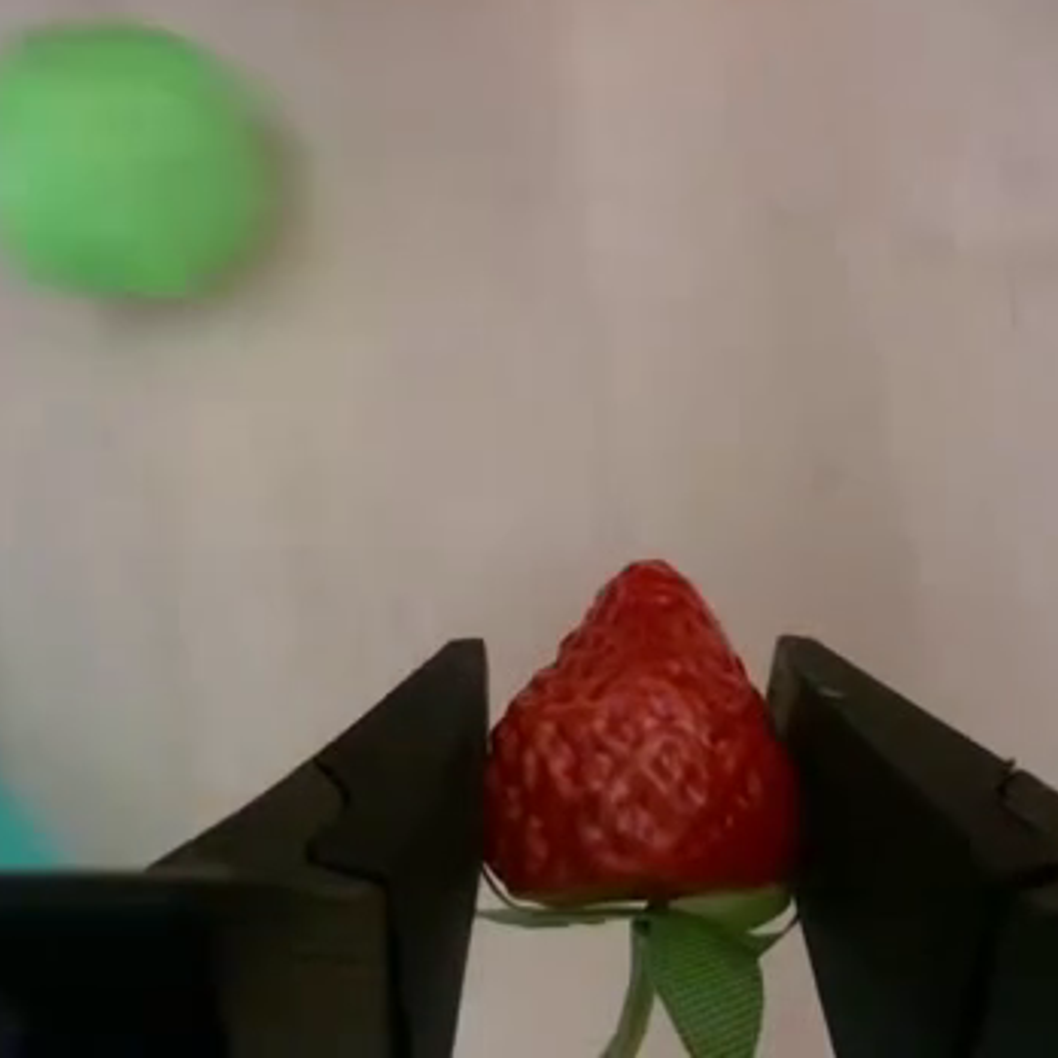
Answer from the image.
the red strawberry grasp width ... 24 millimetres
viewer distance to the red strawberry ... 79 millimetres
